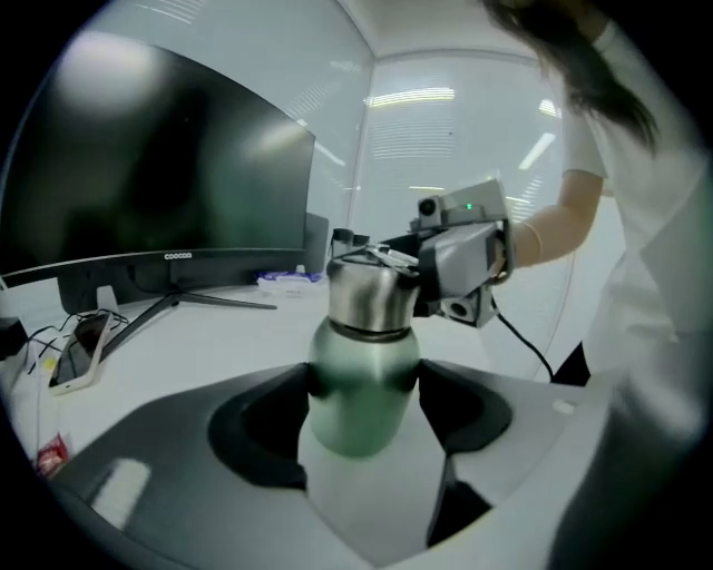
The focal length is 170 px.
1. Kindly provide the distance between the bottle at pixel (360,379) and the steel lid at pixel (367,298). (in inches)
1.3 in.
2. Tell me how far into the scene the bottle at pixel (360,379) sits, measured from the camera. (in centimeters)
6.3 cm.
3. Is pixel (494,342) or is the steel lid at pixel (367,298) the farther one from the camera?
Pixel (494,342).
